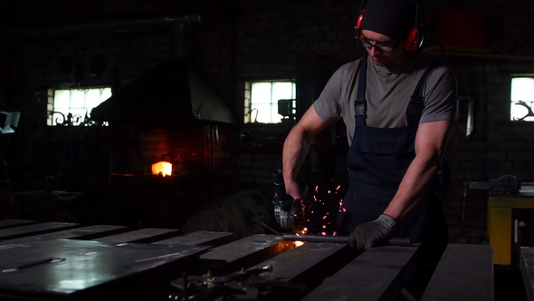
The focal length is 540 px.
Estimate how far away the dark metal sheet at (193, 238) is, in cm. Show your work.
Endpoints: (153, 243), (234, 236)
True span ≈ 26.7 cm
Span in pixels = √((234 - 153)² + (243 - 236)²) = 81 px
Distance = focal length × true span / span in pixels = 540 × 26.7 / 81 = 178.0 cm
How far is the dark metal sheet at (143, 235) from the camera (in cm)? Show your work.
Endpoints: (104, 236), (176, 236)
True span ≈ 24.5 cm
Span in pixels = 176 - 104 = 72 px
Distance = focal length × true span / span in pixels = 540 × 24.5 / 72 = 183.8 cm
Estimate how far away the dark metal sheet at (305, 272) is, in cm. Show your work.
Endpoints: (258, 298), (357, 254)
True span ≈ 27.5 cm
Span in pixels = √((357 - 258)² + (298 - 254)²) = 108 px
Distance = focal length × true span / span in pixels = 540 × 27.5 / 108 = 137.5 cm
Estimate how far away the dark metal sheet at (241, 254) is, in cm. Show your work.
Endpoints: (190, 274), (290, 241)
True span ≈ 29.7 cm
Span in pixels = √((290 - 190)² + (274 - 241)²) = 105 px
Distance = focal length × true span / span in pixels = 540 × 29.7 / 105 = 152.7 cm
